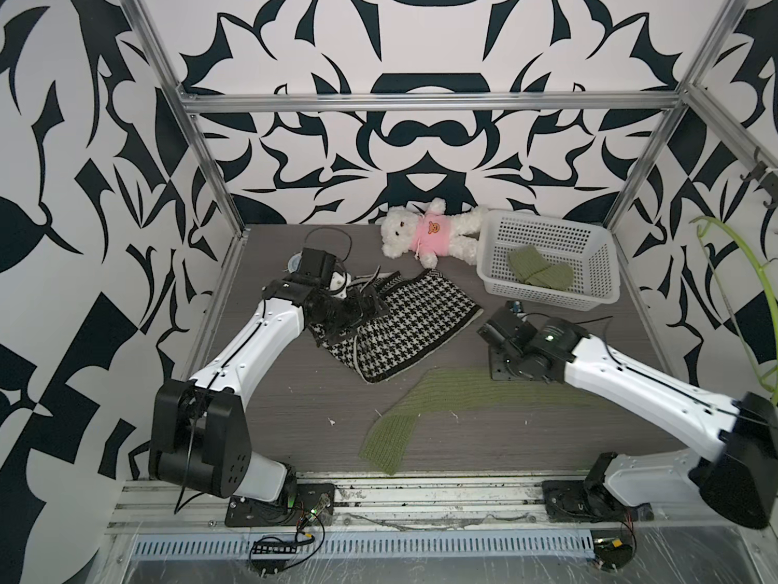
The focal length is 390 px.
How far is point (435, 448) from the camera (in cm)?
81.7
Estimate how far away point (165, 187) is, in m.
0.91
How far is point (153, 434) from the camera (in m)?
0.43
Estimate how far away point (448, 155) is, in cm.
107.9
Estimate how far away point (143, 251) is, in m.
0.84
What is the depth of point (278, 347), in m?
0.55
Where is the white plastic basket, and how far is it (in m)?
(502, 234), 1.158 m
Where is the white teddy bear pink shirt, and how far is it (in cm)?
(432, 234), 109.4 cm
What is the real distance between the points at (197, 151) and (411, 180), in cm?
57.1
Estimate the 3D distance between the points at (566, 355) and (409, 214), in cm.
67.8
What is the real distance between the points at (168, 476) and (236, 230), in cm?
91.6
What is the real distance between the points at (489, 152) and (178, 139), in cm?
80.3
